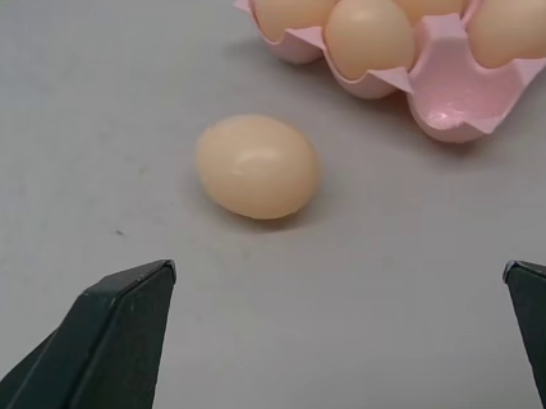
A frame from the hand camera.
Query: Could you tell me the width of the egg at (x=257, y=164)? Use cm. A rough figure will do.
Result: 5 centimeters
